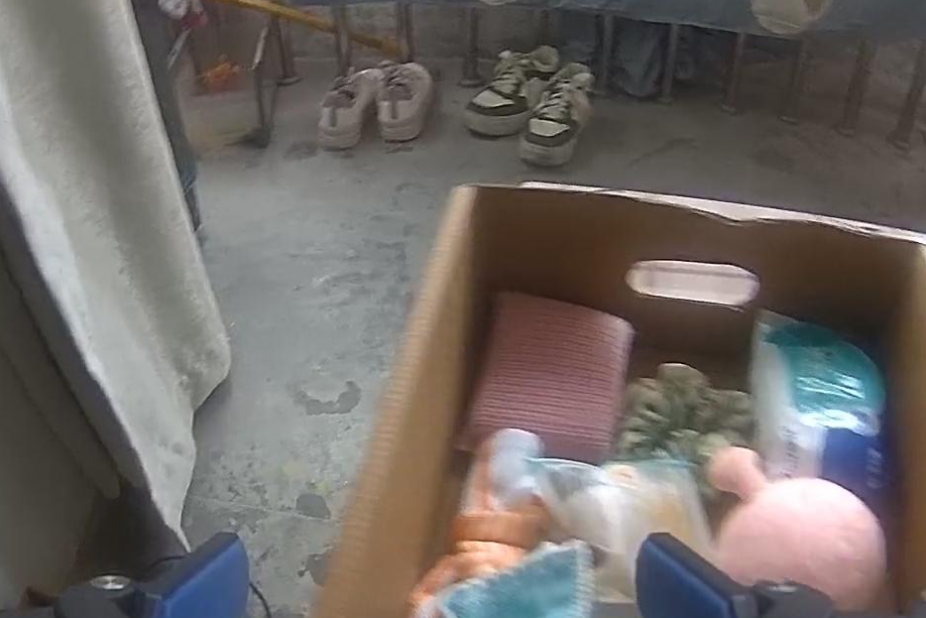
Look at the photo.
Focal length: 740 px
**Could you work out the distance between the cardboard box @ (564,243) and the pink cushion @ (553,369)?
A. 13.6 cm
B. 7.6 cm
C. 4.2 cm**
B

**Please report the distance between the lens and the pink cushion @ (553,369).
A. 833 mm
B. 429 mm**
B

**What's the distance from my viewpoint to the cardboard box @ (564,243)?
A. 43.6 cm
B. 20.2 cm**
A

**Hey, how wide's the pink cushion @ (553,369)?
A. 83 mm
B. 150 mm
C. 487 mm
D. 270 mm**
A

